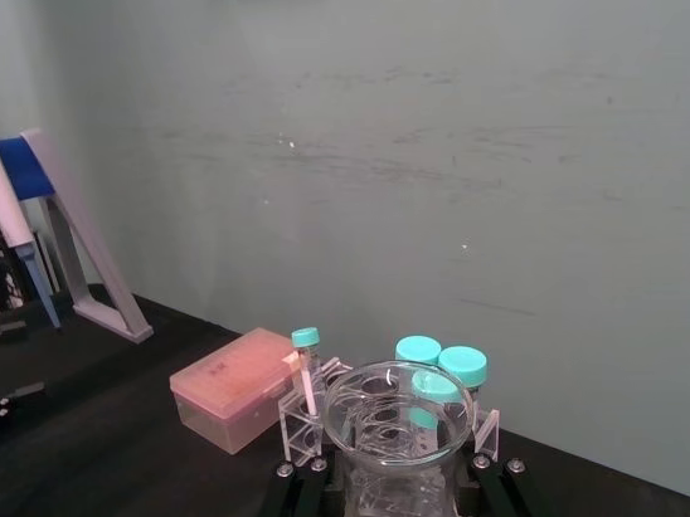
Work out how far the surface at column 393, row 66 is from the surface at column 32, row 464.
roughly 63 cm
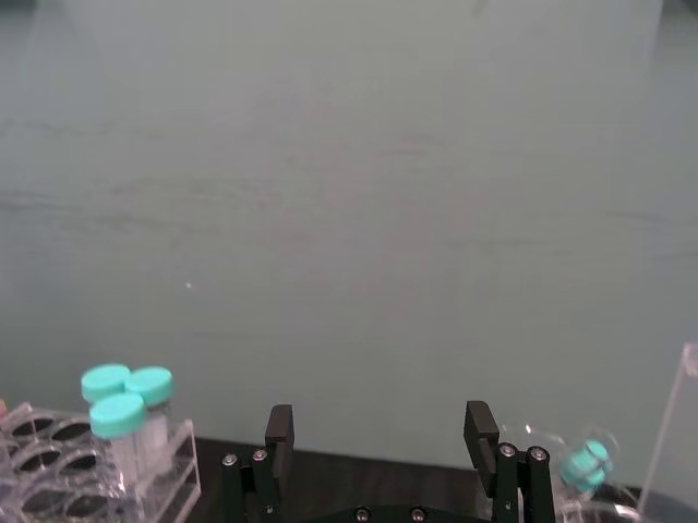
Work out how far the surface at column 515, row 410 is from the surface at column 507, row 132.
roughly 45 cm
